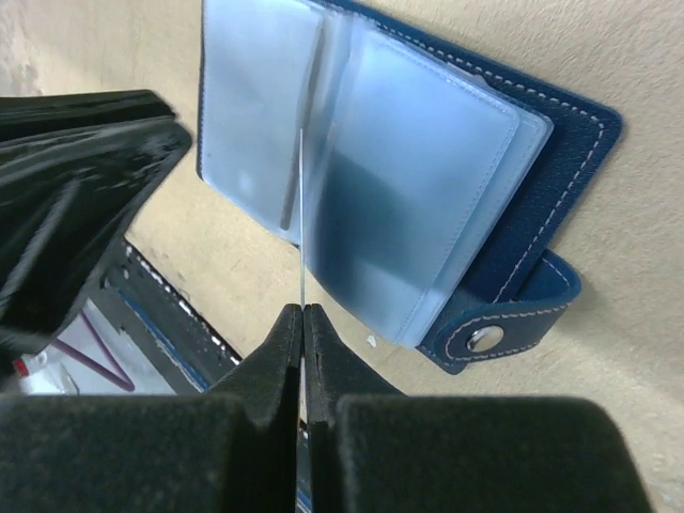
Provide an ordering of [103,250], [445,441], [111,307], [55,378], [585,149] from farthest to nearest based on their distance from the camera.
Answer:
[55,378], [111,307], [103,250], [585,149], [445,441]

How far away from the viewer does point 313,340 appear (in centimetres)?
10.7

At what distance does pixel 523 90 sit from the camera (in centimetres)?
12.3

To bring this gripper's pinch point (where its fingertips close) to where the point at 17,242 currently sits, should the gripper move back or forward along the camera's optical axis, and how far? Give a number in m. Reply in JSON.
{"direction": "back", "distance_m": 0.025}

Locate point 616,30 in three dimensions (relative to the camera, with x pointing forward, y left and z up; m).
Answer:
(0.110, -0.062, 0.051)

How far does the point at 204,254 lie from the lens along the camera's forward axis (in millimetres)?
277

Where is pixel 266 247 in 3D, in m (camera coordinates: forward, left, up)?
(0.232, 0.038, 0.005)

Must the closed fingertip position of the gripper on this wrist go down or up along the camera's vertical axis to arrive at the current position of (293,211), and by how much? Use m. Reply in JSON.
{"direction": "up", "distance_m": 0.036}

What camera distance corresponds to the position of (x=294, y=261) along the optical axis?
0.729 ft

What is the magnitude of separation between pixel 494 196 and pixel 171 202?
21.0 centimetres

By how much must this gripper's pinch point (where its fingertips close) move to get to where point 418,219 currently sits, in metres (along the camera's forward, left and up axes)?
(0.002, -0.037, 0.029)

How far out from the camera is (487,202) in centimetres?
13.2

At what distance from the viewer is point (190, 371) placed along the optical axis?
1.147 ft

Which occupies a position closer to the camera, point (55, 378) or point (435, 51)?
point (435, 51)

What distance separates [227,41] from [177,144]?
57 millimetres

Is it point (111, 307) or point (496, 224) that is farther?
point (111, 307)

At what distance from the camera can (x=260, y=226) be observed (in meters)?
0.23

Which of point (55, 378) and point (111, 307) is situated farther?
point (55, 378)

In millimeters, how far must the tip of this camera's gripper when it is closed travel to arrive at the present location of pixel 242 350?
159

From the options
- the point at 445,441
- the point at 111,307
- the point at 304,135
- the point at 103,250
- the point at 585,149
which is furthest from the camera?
the point at 111,307

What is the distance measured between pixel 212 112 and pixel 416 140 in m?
0.10

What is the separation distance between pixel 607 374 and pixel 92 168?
0.16 m

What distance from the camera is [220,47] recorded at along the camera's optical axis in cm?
17.8

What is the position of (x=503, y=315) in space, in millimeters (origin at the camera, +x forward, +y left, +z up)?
(118, -40, -15)

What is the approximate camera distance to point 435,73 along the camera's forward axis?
5.09 inches

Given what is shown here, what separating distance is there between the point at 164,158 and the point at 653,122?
0.13 m

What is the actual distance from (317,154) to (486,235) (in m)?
0.07
